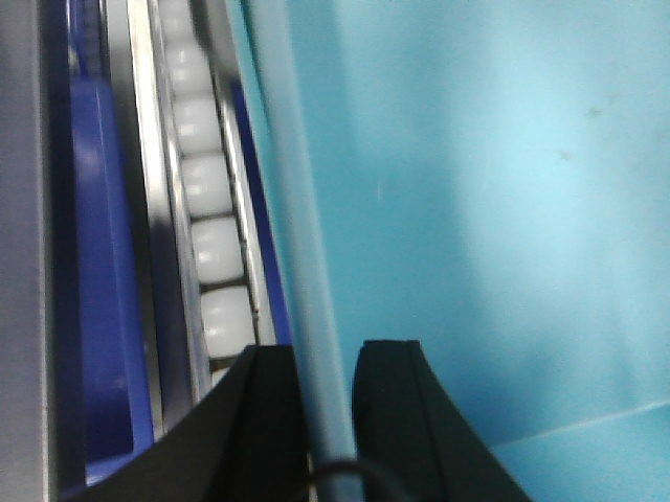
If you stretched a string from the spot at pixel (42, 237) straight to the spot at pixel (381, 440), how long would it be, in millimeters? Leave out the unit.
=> 212
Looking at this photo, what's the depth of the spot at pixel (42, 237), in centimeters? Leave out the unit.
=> 23.7
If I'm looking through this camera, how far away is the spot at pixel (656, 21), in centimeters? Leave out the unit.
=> 20.0
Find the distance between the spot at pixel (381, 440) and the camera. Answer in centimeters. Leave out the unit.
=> 7.7
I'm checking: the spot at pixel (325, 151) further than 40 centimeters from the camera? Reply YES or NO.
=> NO
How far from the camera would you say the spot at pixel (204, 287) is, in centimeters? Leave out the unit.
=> 26.3
